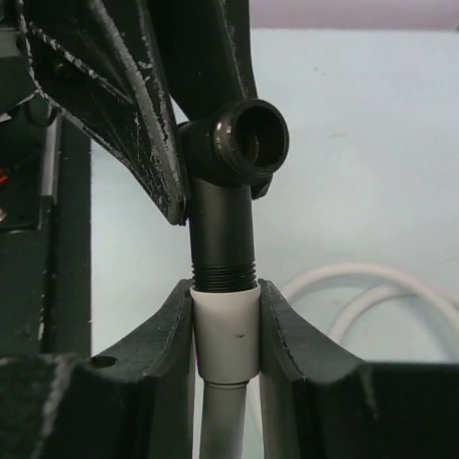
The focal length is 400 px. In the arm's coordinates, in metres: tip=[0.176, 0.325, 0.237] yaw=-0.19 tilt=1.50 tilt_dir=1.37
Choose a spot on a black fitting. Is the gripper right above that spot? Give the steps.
Black fitting: at (222, 216)
Spot straight below the gripper: (228, 288)
Gap right in the image ~ -0.007 m
Gap up in the image ~ 0.004 m
Image right, in the arm's axes = (cos(yaw), sin(yaw)) = (cos(-0.19), sin(-0.19)) = (0.982, -0.189)
Image up, in the arm's axes = (-sin(yaw), cos(yaw)) = (0.189, 0.982)
Move = gap right * image right + gap up * image up = -0.007 * (0.982, -0.189) + 0.004 * (0.189, 0.982) = (-0.006, 0.005) m
New position = tip + move = (0.176, 0.325) + (-0.006, 0.005) = (0.170, 0.330) m
Distance to move = sqrt((-0.006)**2 + 0.005**2) = 0.008 m
Lined up (within 0.02 m)? 0.008 < 0.02, so yes
